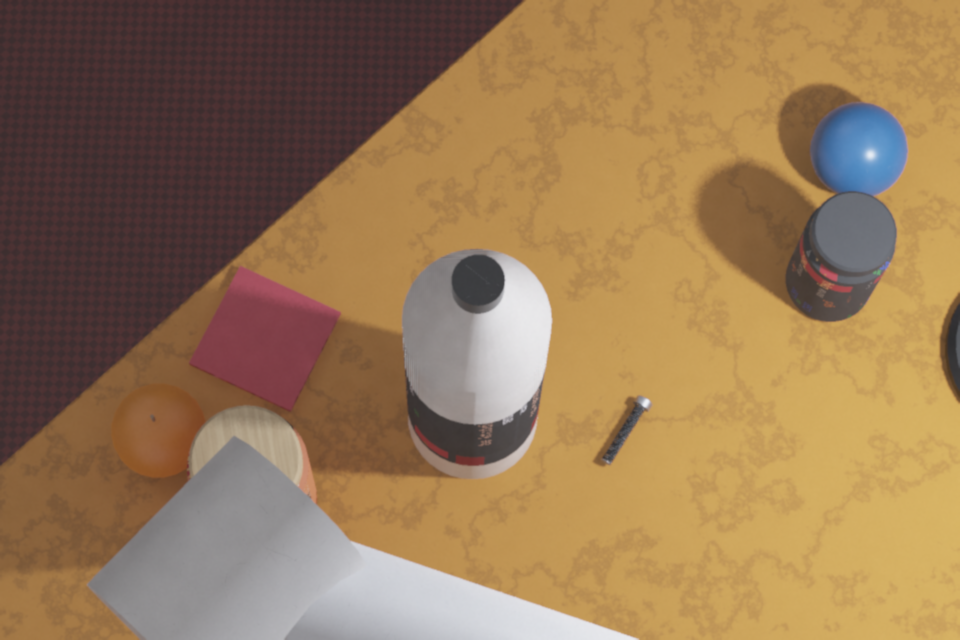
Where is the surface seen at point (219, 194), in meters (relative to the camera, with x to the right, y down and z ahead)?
(-0.291, -0.140, 2.627)

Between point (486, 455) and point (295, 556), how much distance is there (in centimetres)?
47.6

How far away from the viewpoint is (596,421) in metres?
1.604

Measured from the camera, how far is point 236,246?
2610 mm

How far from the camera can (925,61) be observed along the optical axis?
5.518 ft

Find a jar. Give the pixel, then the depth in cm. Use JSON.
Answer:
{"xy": [841, 256], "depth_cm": 151.9}

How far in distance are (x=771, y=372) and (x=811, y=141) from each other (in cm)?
16.3

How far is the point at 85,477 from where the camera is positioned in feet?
5.210

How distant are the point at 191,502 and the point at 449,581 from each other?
136 mm

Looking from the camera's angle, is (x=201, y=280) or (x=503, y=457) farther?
(x=201, y=280)

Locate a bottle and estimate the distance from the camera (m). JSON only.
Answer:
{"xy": [474, 361], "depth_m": 1.350}

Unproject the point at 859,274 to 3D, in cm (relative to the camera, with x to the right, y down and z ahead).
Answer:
(24.6, -3.0, 152.4)

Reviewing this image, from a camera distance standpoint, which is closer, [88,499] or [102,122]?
[88,499]

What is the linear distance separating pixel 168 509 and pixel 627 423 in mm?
571

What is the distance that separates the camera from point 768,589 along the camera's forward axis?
1.573 meters

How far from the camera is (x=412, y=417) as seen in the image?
1.530m

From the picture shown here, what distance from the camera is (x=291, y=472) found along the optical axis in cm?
146.2

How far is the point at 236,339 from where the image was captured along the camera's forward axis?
1611 mm

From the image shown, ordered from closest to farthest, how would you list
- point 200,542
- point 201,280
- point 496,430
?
1. point 200,542
2. point 496,430
3. point 201,280
